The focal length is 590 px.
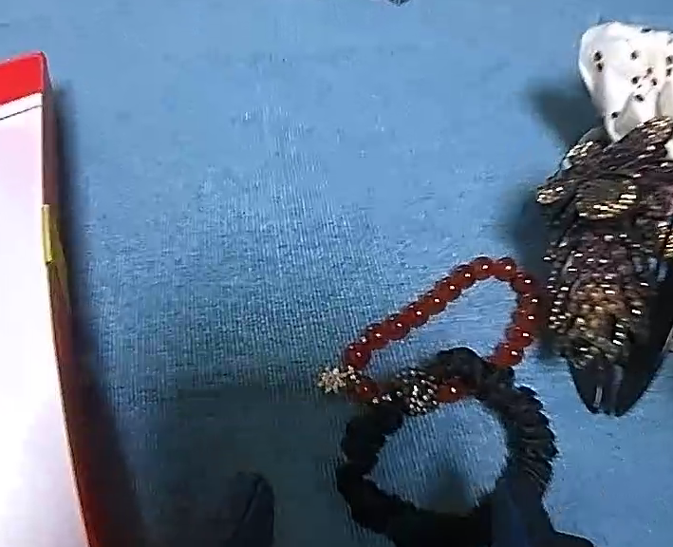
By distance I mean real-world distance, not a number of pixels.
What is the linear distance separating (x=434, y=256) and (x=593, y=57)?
0.107 meters

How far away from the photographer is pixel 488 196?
0.223m

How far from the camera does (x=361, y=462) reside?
0.146 metres

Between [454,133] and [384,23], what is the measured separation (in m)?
0.110

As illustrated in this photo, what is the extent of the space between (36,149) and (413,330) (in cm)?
17.9

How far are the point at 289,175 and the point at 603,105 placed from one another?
0.418 ft

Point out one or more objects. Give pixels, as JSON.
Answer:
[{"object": "black hair tie", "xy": [445, 451]}, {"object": "red bead bracelet", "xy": [445, 310]}]

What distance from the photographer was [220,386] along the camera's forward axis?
0.550ft

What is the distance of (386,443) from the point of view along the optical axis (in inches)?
6.18

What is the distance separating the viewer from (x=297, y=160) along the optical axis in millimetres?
232

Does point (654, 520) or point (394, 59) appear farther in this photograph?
point (394, 59)

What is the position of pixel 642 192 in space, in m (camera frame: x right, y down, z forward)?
(0.087, -0.025, 0.151)

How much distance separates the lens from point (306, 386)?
0.553ft

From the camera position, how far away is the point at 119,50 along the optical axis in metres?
0.296

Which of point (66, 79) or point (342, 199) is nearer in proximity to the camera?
point (342, 199)

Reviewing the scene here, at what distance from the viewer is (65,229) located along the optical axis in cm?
20.8

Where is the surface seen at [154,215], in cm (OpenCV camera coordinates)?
(-6.9, -2.3, 21.2)

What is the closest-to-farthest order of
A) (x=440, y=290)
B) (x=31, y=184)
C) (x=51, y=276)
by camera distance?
1. (x=51, y=276)
2. (x=440, y=290)
3. (x=31, y=184)
